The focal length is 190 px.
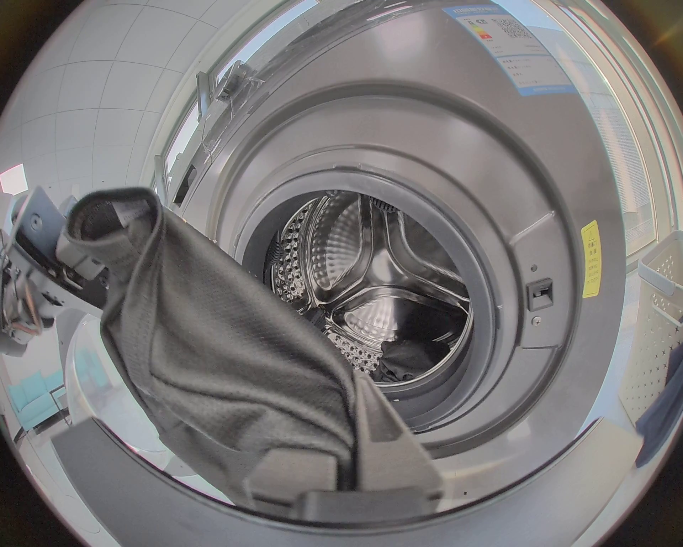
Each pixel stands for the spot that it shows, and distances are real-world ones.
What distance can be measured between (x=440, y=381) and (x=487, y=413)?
0.072 metres

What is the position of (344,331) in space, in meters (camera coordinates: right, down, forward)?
(0.009, 0.173, 0.535)

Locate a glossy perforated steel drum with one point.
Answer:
[356, 250]

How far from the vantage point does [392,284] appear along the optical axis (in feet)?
1.424

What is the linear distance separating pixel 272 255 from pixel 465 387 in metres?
0.287

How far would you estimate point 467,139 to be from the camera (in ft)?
0.302

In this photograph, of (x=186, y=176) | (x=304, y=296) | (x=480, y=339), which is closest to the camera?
(x=480, y=339)

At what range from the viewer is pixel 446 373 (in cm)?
19.3

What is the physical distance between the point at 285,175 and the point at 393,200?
109 mm

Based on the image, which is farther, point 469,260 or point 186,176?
point 186,176

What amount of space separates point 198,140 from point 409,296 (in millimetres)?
511

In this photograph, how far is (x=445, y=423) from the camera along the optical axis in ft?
0.489

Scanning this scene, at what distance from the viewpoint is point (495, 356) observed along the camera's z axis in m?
0.116

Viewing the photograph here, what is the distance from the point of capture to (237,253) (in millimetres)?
218

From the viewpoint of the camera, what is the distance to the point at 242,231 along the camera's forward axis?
0.203m

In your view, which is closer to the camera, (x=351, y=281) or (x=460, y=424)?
(x=460, y=424)

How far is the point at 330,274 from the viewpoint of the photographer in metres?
0.532

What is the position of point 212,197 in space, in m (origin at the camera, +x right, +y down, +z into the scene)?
(-0.182, -0.106, 0.216)
